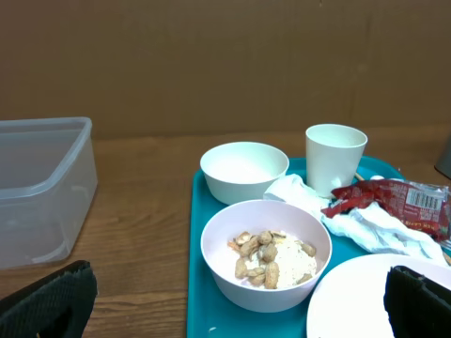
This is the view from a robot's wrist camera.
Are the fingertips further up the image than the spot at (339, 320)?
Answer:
Yes
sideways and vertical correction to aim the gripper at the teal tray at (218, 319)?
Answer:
Left by 1.9 cm and down by 15.9 cm
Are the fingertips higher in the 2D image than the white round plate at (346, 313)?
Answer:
Yes
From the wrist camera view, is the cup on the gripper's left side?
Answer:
No
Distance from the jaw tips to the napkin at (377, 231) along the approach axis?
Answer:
19.2 cm
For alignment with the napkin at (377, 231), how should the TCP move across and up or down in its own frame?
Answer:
Right by 14.5 cm and down by 12.9 cm
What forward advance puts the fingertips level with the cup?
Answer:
27.5 cm
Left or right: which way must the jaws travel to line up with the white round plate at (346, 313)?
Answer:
Right
